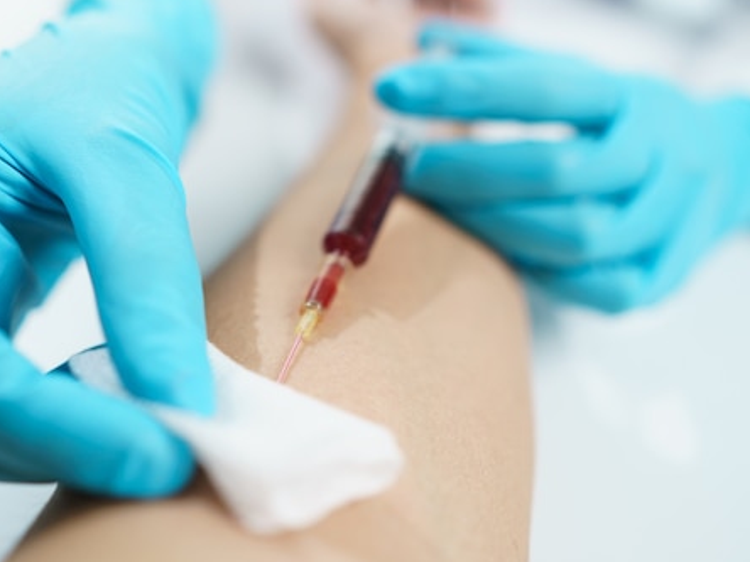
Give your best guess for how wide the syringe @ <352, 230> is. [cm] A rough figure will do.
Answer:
1 centimetre
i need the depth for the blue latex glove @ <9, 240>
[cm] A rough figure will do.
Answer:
29 centimetres
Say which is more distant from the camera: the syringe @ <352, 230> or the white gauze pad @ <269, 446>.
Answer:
The syringe
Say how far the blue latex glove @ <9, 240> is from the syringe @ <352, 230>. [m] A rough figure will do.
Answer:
0.09 metres
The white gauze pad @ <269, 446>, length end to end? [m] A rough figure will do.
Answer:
0.07 metres
